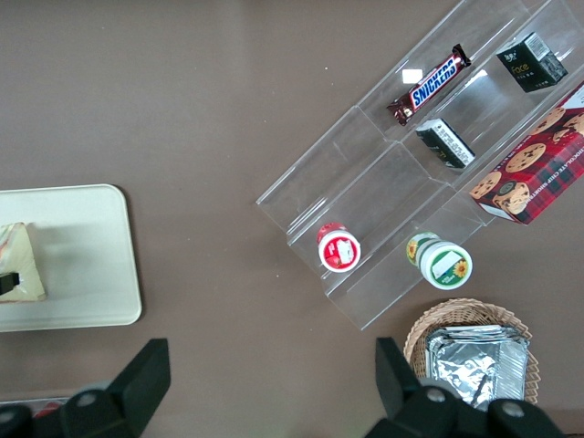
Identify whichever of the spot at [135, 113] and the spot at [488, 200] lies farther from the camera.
the spot at [135, 113]
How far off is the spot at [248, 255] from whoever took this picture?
0.636 metres
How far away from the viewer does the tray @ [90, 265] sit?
0.642 metres
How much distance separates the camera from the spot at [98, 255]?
0.638 metres
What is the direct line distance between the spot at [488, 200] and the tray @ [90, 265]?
0.641 metres
